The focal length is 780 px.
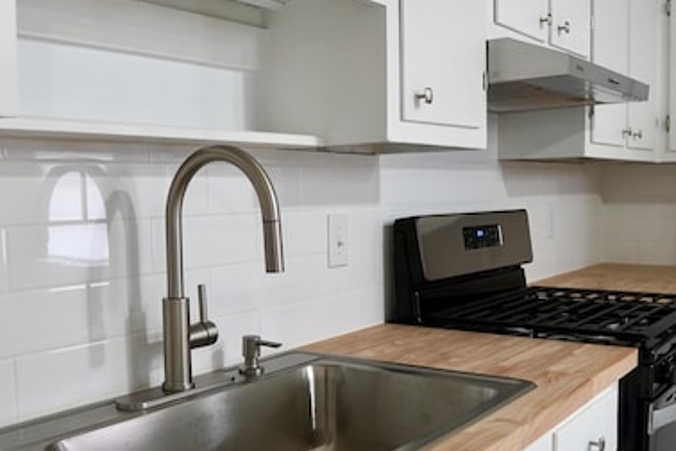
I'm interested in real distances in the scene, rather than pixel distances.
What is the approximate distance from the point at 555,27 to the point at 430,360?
1.28m

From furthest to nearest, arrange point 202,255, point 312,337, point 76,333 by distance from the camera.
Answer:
point 312,337 > point 202,255 > point 76,333

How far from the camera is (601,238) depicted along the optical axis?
12.8ft

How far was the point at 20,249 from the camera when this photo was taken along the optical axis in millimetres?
1212

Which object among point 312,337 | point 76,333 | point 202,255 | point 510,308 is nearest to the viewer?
point 76,333

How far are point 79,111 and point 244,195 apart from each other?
0.42 metres

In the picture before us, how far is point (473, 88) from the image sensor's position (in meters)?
1.96

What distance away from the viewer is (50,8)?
129 cm

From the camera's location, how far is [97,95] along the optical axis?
4.50ft

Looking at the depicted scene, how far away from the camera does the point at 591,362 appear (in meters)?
1.70

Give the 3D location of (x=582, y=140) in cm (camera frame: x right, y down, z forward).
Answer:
(82, -28, 278)

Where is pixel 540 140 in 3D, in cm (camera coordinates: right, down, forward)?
(69, -29, 280)

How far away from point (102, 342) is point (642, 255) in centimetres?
308

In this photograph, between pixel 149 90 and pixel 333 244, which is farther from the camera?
pixel 333 244

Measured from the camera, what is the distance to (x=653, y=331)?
197cm

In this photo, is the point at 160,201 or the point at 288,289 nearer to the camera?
the point at 160,201

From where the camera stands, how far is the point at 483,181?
8.96 feet

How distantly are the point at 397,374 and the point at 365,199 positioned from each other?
2.02ft

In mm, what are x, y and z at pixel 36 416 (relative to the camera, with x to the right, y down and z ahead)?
(-494, 313, 1231)

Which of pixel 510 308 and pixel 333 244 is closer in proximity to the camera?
pixel 333 244

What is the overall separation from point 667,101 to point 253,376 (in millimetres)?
2629

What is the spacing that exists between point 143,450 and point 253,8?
957mm

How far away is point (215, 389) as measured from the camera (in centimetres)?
142
